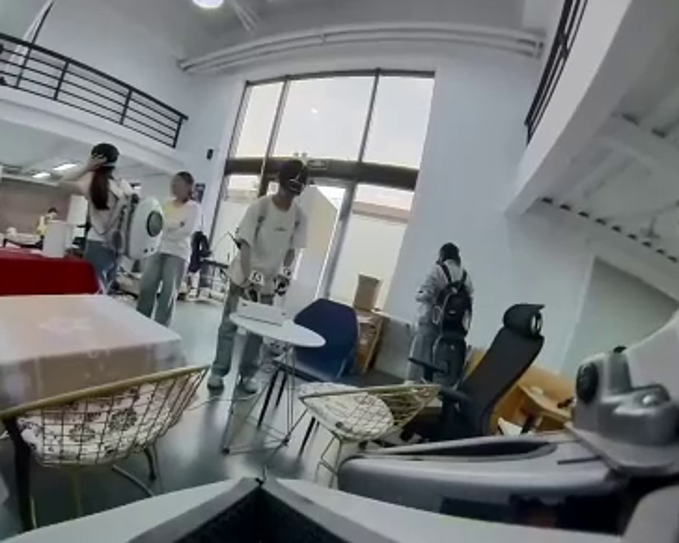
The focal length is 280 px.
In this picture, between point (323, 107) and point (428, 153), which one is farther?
point (323, 107)

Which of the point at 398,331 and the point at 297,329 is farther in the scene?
the point at 398,331

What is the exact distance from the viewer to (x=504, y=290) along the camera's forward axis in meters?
3.391

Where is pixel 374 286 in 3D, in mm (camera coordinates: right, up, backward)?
(448, -185, -3760)

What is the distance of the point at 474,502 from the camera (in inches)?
2.65

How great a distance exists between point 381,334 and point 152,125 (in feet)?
17.513

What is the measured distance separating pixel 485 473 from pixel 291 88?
233.79 inches

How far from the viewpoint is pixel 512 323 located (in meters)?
1.544

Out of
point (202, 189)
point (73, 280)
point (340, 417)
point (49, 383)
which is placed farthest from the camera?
point (202, 189)

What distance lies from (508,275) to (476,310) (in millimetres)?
573

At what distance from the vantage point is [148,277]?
2159 mm

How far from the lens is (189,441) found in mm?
1099

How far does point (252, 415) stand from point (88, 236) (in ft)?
5.531

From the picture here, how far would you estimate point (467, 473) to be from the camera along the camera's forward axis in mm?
76

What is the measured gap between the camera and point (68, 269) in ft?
3.782

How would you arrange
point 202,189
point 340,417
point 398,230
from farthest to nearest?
1. point 202,189
2. point 398,230
3. point 340,417

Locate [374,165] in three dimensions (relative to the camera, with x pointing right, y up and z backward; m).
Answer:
(0.535, 1.565, -4.311)

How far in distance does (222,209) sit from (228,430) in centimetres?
463.4

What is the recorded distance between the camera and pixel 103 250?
149.4 centimetres

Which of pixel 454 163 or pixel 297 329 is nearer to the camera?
pixel 297 329

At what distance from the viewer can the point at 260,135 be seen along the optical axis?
4.962 metres

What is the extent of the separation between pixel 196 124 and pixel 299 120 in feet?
6.974

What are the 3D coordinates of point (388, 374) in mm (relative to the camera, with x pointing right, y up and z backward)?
(680, -1288, -3548)
